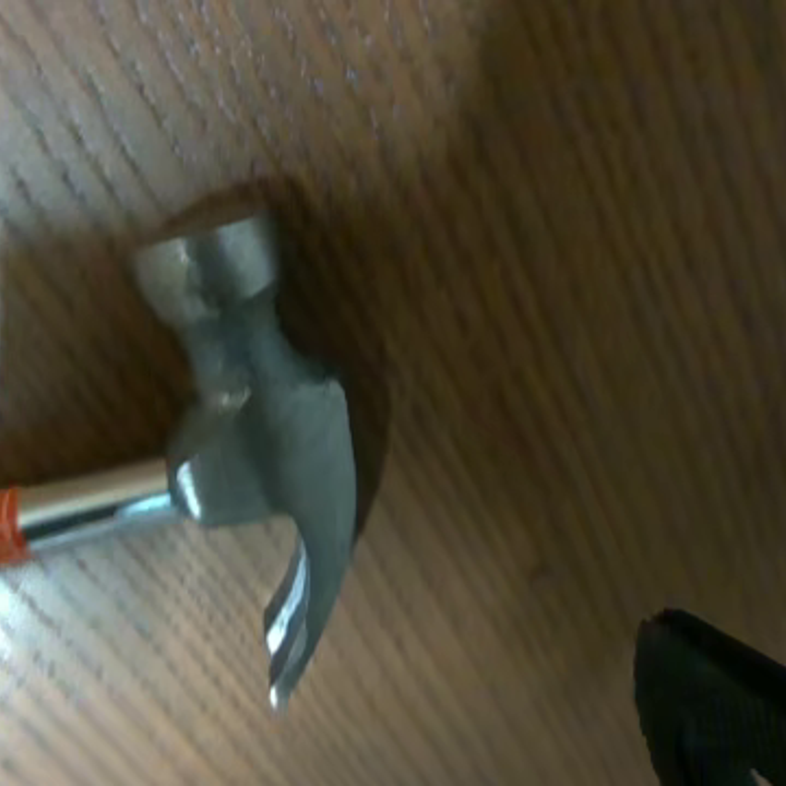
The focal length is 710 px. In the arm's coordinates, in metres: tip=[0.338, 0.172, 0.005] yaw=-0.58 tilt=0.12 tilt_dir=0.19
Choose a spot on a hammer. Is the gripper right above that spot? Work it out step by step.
Hammer: at (256, 466)
Spot straight below the gripper: (283, 609)
Error right in the picture ~ -0.004 m
Error up in the picture ~ 0.026 m
Picture right, in the arm's axes = (cos(yaw), sin(yaw)) = (cos(-0.58), sin(-0.58)) = (0.836, -0.548)
Picture up, in the arm's axes = (-sin(yaw), cos(yaw)) = (0.548, 0.836)
Move = error right * picture right + error up * picture up = -0.004 * (0.836, -0.548) + 0.026 * (0.548, 0.836) = (0.011, 0.024) m
Target = tip + move = (0.338, 0.172) + (0.011, 0.024) = (0.349, 0.196) m
Length of the move = sqrt(0.011**2 + 0.024**2) = 0.026 m
Lined up (within 0.02 m)? 0.026 >= 0.02, so no
